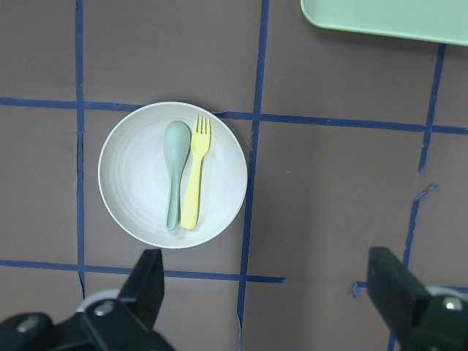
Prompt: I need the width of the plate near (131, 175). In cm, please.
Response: About 19.9 centimeters across.

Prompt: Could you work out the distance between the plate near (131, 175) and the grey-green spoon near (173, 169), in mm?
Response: It's about 62 millimeters.

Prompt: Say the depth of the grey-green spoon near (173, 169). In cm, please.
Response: Its depth is about 46.8 centimeters.

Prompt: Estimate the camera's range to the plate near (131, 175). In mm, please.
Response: Close to 476 millimeters.

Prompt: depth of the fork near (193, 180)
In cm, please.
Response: Approximately 46.9 centimeters.

